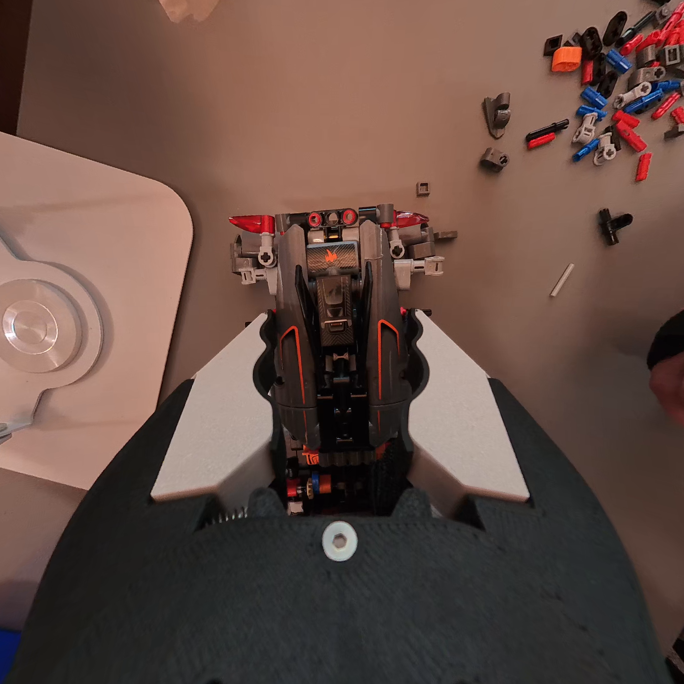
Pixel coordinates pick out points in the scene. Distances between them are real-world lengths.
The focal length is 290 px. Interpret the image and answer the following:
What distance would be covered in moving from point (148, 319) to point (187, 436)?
0.530ft

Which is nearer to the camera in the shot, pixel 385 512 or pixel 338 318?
pixel 338 318

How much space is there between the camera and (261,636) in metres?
0.040

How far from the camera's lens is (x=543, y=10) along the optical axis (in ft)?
0.565

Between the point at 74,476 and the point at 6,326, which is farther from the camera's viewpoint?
the point at 74,476

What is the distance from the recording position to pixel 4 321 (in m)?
0.188

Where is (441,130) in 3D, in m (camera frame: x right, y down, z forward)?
(0.064, -0.134, 0.183)

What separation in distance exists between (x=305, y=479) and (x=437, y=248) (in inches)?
6.55

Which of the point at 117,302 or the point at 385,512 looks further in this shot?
the point at 117,302

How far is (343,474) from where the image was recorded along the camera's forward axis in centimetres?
15.9

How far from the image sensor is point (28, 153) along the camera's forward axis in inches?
7.09

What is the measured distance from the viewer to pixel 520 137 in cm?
18.3

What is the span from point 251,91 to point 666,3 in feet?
0.826

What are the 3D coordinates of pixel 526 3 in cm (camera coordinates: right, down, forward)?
(11.0, -20.3, 17.2)

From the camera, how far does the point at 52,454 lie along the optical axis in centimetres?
21.1

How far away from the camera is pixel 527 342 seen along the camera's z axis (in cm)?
20.4

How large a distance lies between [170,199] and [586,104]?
271 mm
